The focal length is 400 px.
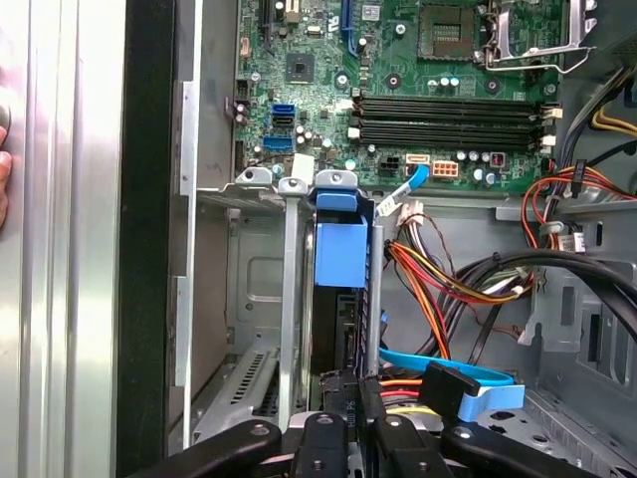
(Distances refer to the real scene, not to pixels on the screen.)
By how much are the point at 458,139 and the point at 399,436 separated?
24.4 cm

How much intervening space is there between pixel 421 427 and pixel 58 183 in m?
0.341

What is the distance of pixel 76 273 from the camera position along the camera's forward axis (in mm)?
328

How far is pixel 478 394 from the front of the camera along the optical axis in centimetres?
13.3

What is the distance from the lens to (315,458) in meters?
0.092

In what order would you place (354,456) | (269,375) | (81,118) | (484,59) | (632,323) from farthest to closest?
(81,118) → (484,59) → (269,375) → (632,323) → (354,456)

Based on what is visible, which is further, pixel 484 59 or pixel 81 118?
pixel 81 118

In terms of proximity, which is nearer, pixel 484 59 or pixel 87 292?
pixel 484 59

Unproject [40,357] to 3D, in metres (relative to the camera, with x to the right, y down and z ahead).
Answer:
(-0.236, 0.096, 0.331)

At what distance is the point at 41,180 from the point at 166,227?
0.828 feet

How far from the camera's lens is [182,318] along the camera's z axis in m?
0.157

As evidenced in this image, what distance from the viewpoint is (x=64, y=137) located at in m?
0.325

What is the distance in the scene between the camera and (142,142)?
0.149 meters

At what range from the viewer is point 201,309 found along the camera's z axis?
0.239m

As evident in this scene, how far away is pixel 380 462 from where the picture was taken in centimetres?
10.4

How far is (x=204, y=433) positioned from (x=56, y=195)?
256 mm

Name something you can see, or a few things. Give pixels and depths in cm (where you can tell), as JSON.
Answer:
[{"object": "grey metal drive cage", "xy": [288, 299], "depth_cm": 17.0}, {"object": "flat light-blue data cable", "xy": [492, 399]}, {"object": "disk", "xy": [336, 299], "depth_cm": 17.0}]

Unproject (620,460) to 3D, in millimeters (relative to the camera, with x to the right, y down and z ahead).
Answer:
(160, 115, 206)
